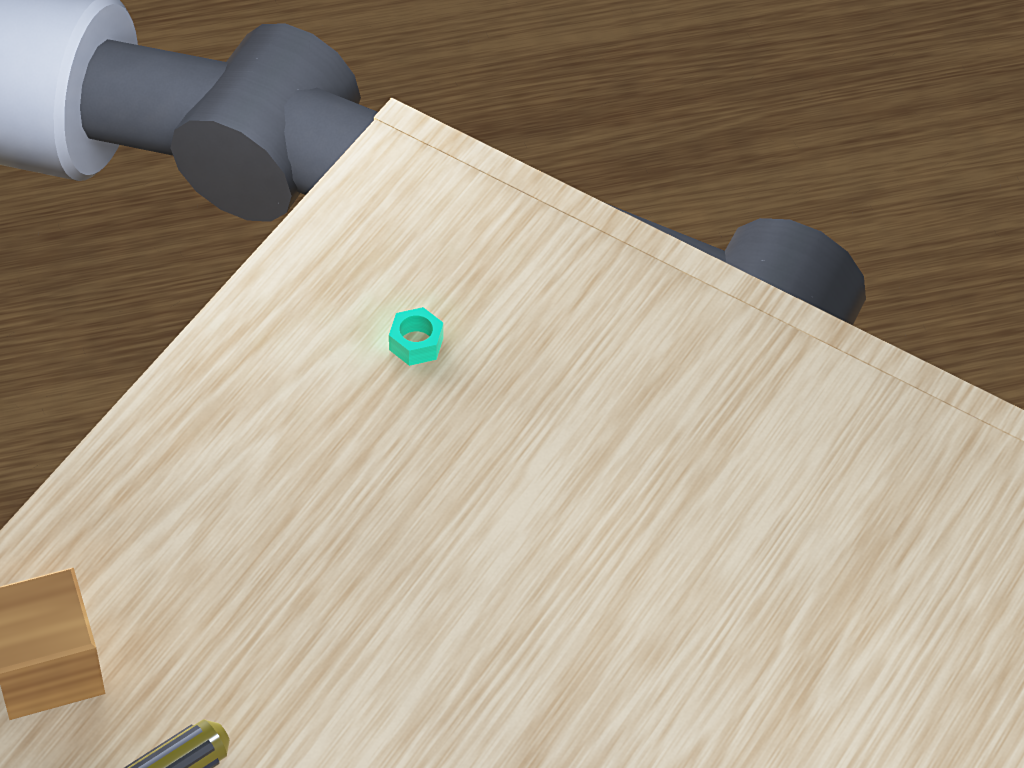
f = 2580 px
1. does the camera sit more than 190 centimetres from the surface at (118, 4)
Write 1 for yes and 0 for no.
0
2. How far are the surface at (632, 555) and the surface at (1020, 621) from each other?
~9.6 centimetres
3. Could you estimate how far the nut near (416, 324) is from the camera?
~67.5 centimetres
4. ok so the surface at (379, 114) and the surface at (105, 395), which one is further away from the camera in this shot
the surface at (105, 395)
